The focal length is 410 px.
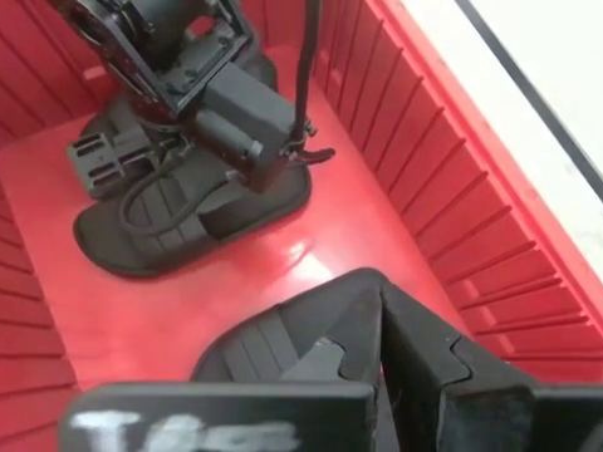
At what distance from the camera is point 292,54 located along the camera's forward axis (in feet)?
1.838

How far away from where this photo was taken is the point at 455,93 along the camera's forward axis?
32.0cm

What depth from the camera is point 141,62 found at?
0.217 meters

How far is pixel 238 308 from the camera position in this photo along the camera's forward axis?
18.03 inches

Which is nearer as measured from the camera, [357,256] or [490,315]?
[490,315]

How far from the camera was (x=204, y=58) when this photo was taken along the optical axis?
0.800 feet

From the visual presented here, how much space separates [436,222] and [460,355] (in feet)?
1.217

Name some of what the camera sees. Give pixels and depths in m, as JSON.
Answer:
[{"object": "slide", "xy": [271, 352], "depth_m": 0.388}]

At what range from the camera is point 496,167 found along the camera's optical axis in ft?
0.991

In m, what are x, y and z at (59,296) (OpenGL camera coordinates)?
(-0.252, -0.075, -0.453)

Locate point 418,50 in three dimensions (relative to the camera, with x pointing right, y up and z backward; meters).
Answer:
(0.098, 0.145, -0.331)

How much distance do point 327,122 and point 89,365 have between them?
0.385m

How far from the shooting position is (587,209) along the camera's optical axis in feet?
5.007

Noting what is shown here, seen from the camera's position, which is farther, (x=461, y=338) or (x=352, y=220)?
(x=352, y=220)

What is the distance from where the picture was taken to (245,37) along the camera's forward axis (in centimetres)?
25.6

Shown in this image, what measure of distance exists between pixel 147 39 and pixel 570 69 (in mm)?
2138

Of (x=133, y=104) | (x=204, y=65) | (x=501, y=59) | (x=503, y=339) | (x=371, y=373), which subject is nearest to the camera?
(x=371, y=373)

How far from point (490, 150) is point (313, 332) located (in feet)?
0.810
